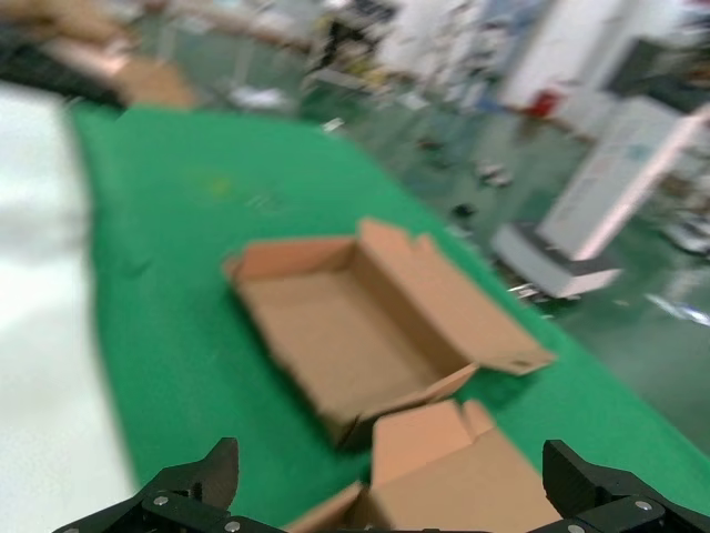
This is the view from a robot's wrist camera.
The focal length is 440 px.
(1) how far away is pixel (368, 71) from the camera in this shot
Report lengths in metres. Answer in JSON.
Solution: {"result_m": 4.66}
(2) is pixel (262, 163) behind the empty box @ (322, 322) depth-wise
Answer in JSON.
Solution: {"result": true}
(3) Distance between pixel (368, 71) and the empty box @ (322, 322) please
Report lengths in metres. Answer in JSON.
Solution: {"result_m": 4.67}
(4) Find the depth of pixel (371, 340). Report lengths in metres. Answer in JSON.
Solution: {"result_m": 0.55}
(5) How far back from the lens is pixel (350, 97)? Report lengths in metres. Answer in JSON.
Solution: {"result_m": 4.71}
